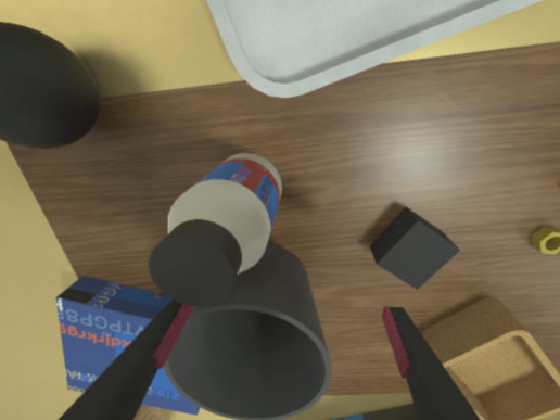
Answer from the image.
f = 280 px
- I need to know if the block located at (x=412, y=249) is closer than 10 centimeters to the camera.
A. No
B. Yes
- A
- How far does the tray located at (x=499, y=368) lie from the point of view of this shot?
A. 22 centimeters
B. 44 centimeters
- A
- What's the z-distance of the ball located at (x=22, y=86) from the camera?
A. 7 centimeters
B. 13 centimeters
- B
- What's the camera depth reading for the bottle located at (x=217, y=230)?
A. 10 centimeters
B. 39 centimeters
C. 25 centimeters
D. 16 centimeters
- A
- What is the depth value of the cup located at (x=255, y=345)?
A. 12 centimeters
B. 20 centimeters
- B
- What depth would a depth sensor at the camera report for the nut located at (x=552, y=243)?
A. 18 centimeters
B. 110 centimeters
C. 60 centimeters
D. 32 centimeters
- A
